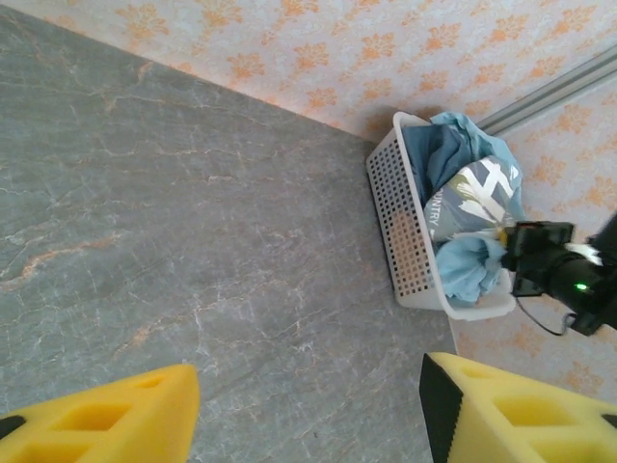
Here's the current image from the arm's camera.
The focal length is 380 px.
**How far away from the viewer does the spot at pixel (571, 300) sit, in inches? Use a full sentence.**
In this image, the depth of the spot at pixel (571, 300) is roughly 15.7 in.

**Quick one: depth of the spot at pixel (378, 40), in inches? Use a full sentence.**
Measured from the camera, the spot at pixel (378, 40) is 20.7 in away.

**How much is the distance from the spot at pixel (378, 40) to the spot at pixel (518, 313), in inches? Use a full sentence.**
Going straight from the spot at pixel (378, 40) to the spot at pixel (518, 313) covers 21.2 in.

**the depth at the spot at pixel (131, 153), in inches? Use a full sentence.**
From where the picture was taken, the spot at pixel (131, 153) is about 16.6 in away.

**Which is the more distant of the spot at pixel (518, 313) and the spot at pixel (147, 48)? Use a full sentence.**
When the spot at pixel (518, 313) and the spot at pixel (147, 48) are compared by camera distance, the farther is the spot at pixel (518, 313).

